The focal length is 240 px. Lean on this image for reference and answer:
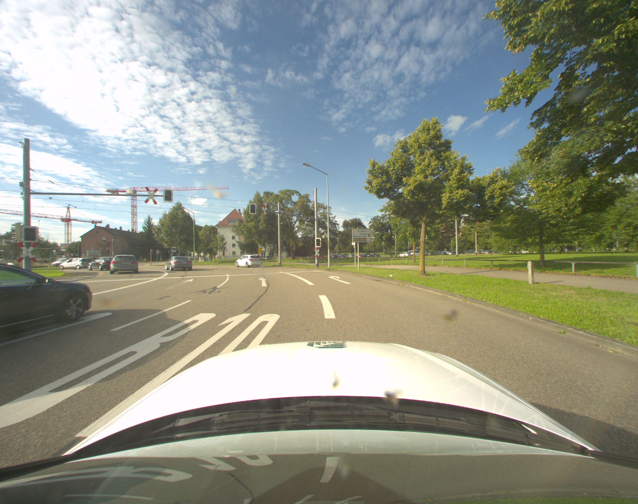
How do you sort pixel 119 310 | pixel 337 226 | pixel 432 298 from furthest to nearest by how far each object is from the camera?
pixel 337 226 → pixel 432 298 → pixel 119 310

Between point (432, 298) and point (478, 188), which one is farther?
point (478, 188)

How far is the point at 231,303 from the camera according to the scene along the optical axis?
7276mm

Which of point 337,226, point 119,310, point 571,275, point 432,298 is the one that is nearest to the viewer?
point 119,310

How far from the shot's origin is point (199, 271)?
22718 millimetres

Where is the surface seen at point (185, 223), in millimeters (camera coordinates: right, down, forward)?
(-27112, -5269, 46916)

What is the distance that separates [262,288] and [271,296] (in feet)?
6.86

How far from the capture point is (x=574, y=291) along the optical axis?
313 inches

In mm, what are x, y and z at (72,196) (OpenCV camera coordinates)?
(-16929, -3649, 16140)

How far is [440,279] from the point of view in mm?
12310

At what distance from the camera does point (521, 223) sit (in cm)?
1493

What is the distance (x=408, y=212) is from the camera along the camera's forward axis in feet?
52.2

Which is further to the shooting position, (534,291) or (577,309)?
(534,291)

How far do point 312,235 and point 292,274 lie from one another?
119ft

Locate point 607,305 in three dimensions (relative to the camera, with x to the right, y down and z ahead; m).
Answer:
(6.93, 1.33, 5.84)

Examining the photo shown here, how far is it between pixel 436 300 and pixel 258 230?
33.5m

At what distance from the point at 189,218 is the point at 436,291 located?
49234 millimetres

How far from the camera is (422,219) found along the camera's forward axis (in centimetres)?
1424

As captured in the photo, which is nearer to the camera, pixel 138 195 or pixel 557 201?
pixel 557 201

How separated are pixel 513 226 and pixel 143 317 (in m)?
19.1

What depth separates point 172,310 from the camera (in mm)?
6290

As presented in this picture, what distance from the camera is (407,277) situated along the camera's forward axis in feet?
42.5

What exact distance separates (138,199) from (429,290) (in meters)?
20.6
